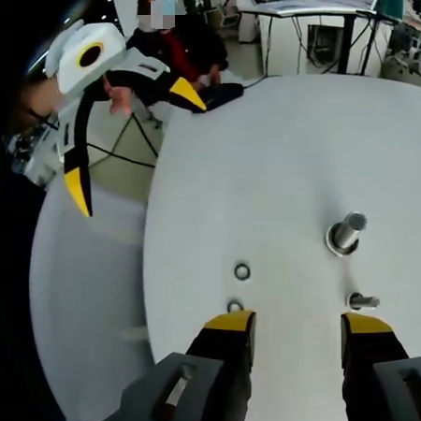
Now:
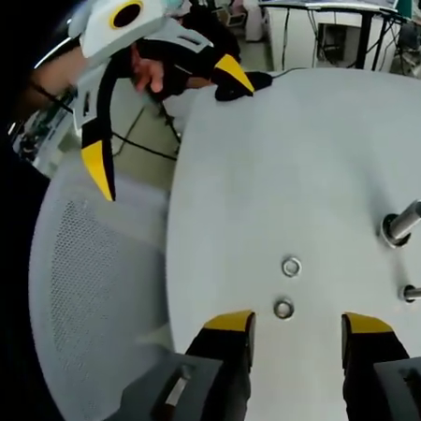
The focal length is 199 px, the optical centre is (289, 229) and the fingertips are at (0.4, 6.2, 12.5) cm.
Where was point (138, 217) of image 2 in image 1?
[121, 225]
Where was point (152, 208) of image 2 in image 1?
[132, 216]
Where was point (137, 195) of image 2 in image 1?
[118, 207]
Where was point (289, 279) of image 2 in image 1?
[241, 282]
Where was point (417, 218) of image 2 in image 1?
[353, 230]
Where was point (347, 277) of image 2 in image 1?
[293, 283]
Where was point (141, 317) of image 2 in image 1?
[121, 316]
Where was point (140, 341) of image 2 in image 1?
[122, 338]
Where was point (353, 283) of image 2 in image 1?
[298, 288]
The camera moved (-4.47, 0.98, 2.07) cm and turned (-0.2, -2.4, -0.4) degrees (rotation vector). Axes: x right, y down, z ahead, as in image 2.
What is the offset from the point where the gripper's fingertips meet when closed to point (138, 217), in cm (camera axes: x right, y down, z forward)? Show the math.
In image 1: (121, 225)
Lens distortion: too large to triangulate
Depth ≈ 19.8 cm
Right of the camera ≈ -19.1 cm
Down from the camera ≈ -1.5 cm
Offset = (right, down, depth) - fingertips = (-19.1, -1.5, 19.8) - (0.4, 6.2, 12.5) = (-19.5, -7.7, 7.3) cm
Is that point where the fingertips would close? no
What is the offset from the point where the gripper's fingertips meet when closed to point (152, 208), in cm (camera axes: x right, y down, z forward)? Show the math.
In image 1: (132, 216)
Lens distortion: too large to triangulate
Depth ≈ 21.4 cm
Right of the camera ≈ -18.1 cm
Down from the camera ≈ -2.7 cm
Offset = (right, down, depth) - fingertips = (-18.1, -2.7, 21.4) - (0.4, 6.2, 12.5) = (-18.5, -8.9, 8.9) cm
Is that point where the fingertips would close? no
